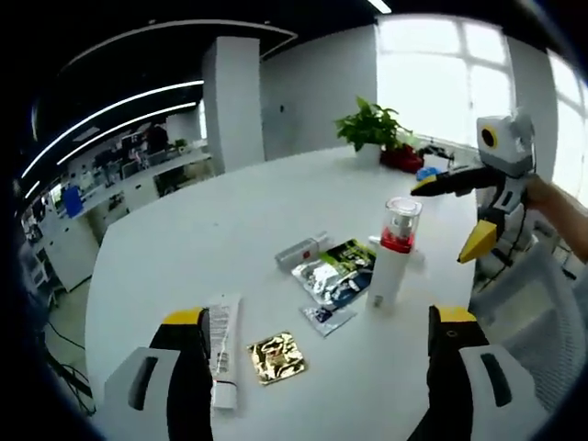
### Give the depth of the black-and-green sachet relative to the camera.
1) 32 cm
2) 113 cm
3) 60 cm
1) 32 cm

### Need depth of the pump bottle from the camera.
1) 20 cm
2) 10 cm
1) 20 cm

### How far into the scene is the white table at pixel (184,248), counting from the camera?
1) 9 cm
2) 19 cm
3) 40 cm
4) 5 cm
3) 40 cm

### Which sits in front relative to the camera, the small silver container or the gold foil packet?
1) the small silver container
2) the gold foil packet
2) the gold foil packet

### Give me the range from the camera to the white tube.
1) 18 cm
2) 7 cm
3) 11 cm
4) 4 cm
1) 18 cm

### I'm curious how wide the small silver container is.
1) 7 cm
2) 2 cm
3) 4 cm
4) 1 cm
3) 4 cm

